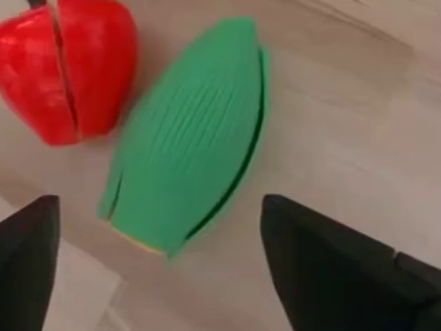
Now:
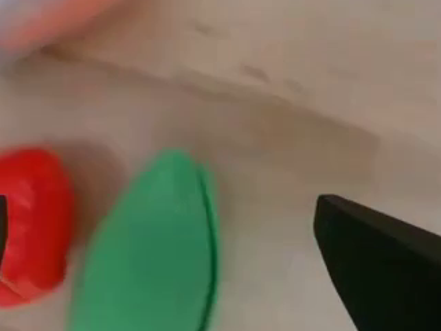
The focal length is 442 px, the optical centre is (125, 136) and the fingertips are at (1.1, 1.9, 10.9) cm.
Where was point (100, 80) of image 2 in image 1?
out of view
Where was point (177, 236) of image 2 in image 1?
[234, 83]
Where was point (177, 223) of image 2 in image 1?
[239, 71]
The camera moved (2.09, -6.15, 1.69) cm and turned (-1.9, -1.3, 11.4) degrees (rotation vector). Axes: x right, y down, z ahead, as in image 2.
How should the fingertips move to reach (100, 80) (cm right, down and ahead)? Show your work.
Same point in image 1: out of view, so can't triangulate
Depth by eye: about 17.8 cm
Right of the camera = (x - centre x) * depth / focal length = (100 - 125) * 17.8 / 442 = -1.0 cm
Down from the camera = (y - centre y) * depth / focal length = (80 - 136) * 17.8 / 442 = -2.3 cm
Offset = (right, down, depth) - fingertips = (-1.0, -2.3, 17.8) - (1.1, 1.9, 10.9) = (-2.1, -4.2, 6.9) cm
Would the fingertips close on that exact spot? no
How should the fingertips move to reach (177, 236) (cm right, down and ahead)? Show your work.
Same point in image 1: (234, 83)
Lens distortion: small
Without the rotation = (234, 83) rotated by (1.9, 1.3, -11.4) degrees = (231, 46)
Shift in y = 46 - 236 = -190 px
Pixels from centre = 46 - 136 = -90 px
Depth = (focal length * move down - pixels from centre * move ahead) / shift = (442 * (-6.15) - (-90) * 1.69) / (-190) = (-2718.3 - (-152.1)) / (-190) = -2566.2 / (-190) = 13.5 cm
Right of the camera = (x - centre x) * depth / focal length = (177 - 125) * 13.5 / 442 = 1.6 cm
Down from the camera = (y - centre y) * depth / focal length = (236 - 136) * 13.5 / 442 = 3.1 cm
Offset = (right, down, depth) - fingertips = (1.6, 3.1, 13.5) - (1.1, 1.9, 10.9) = (0.5, 1.2, 2.6) cm
Would the fingertips close on that exact spot? no
